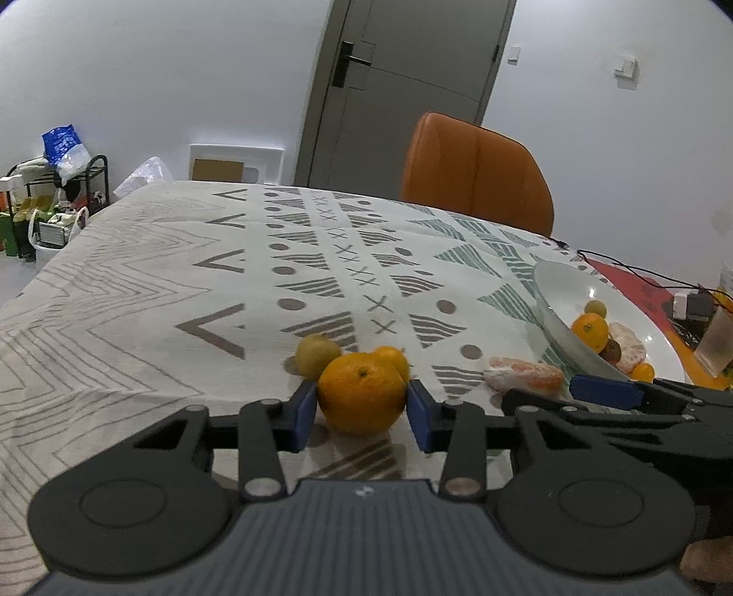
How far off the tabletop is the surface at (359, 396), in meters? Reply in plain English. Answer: It's 0.036 m up.
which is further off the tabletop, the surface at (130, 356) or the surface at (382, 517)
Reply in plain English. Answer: It's the surface at (382, 517).
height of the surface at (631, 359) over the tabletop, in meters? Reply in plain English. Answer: Its height is 0.022 m.
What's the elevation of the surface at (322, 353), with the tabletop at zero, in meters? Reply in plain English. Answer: It's 0.018 m up.
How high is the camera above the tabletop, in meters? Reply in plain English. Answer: It's 0.146 m up.
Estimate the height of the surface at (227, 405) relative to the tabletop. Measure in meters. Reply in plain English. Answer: It's 0.000 m up.
